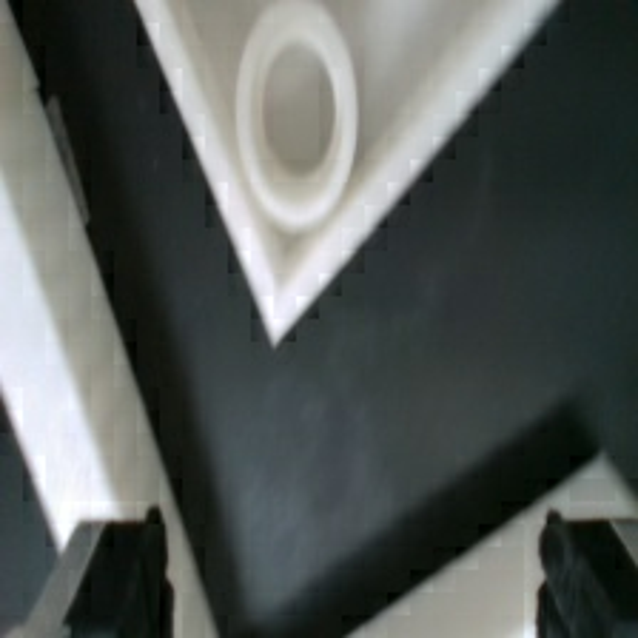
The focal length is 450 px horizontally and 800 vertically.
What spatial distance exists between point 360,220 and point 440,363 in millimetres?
51

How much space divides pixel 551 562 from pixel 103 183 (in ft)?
0.469

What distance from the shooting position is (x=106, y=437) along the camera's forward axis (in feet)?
0.469

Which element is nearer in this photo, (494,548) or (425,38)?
(425,38)

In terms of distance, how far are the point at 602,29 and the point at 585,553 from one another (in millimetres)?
115

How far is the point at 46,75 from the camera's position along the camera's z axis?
0.146m

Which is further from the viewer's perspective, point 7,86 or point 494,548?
point 494,548

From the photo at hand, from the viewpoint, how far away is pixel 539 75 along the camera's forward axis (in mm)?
148

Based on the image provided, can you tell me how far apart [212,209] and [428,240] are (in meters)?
0.075

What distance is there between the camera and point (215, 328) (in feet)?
0.522

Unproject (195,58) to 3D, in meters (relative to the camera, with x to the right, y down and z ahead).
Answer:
(-0.036, -0.040, 0.126)

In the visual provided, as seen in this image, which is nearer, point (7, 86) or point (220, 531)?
point (7, 86)

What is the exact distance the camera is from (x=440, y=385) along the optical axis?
0.164 metres

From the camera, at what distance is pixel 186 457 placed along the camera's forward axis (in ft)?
0.545

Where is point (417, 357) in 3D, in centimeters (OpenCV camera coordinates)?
(3.4, 0.9, 16.2)

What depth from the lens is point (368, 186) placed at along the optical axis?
13.1 centimetres

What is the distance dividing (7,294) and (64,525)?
0.044 meters

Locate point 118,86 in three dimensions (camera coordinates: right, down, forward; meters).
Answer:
(-0.067, -0.041, 0.147)

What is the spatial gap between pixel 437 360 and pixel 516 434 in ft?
0.114

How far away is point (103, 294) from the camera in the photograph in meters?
0.152

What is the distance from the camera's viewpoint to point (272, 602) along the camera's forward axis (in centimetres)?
17.6
